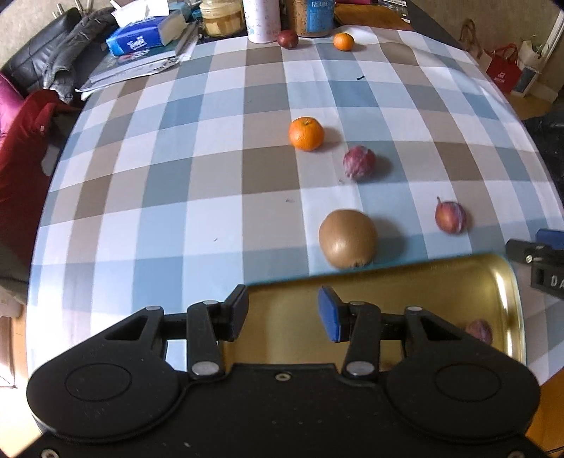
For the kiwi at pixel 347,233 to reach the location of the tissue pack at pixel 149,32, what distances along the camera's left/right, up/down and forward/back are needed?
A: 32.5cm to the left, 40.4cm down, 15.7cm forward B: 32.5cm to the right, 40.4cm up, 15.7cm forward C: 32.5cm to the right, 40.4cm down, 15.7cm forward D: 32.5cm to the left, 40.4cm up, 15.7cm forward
D
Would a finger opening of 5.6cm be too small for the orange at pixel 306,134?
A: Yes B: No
B
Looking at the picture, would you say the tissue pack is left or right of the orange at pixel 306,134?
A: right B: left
B
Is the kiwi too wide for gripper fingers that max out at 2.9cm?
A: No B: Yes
B
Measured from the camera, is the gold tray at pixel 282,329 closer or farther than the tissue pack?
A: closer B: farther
A
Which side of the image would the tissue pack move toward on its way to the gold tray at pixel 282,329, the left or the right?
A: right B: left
A
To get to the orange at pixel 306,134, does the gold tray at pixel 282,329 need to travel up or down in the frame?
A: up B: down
A
